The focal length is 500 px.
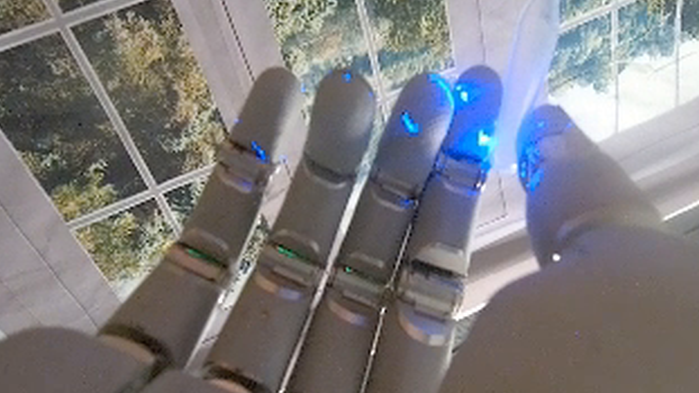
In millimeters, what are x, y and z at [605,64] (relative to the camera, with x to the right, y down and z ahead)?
(418, -194, 821)

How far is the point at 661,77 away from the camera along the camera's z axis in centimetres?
86.4

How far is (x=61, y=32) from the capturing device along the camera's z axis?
61.3 cm

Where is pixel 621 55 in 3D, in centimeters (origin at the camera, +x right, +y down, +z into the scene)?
(44.5, -20.9, 82.4)

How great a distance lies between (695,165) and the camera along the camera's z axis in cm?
95.6

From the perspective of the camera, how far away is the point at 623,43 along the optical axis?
0.818 m

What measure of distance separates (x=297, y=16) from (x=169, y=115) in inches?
7.70

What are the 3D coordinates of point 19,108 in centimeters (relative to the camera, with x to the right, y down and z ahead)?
(-36.7, -8.4, 62.5)

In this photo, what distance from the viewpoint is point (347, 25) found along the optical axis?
0.693 metres

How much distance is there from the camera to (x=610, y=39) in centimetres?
80.8

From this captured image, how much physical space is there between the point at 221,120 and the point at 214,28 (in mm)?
100

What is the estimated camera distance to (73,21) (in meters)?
0.614

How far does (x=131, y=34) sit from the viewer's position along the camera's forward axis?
2.074 feet

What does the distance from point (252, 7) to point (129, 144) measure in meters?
0.218

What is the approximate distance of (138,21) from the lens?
63.0 cm
